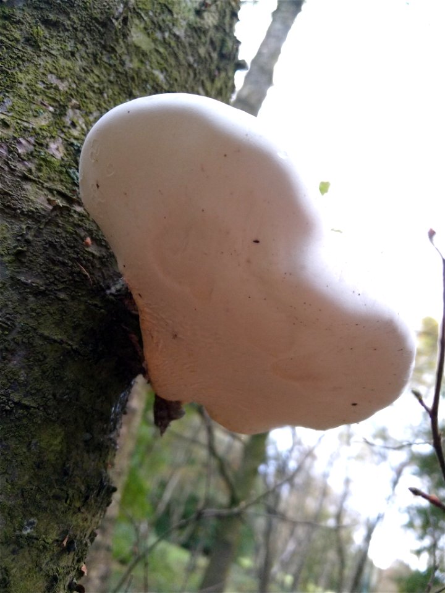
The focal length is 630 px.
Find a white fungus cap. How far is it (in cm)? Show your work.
Location: (236, 272)
Edges: (115, 109), (347, 422)
Size in pixels = sqrt((347 - 115)**2 + (422 - 109)**2) = 390 px
Real size ~ 15.0 cm
Depth = focal length * real size / size in pixels = 630 * 15.0 / 390 = 24.2 cm
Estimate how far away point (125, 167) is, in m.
0.239
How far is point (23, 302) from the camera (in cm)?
24.9
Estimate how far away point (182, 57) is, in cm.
33.2
